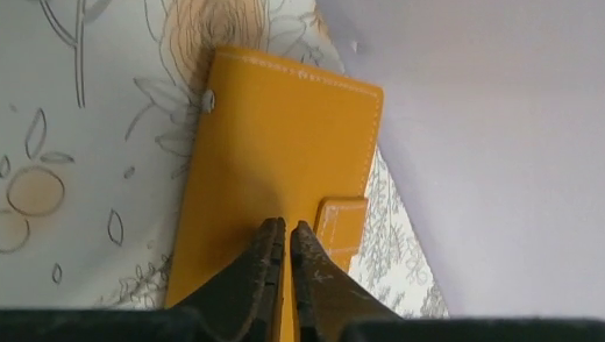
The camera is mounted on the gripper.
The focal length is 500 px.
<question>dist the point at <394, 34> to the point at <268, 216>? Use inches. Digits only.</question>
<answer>3.1</answer>
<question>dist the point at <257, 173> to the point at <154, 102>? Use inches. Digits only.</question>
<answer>1.4</answer>
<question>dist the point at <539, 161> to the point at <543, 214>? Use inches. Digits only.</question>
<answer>1.7</answer>
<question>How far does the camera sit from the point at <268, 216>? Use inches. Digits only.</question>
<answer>5.8</answer>
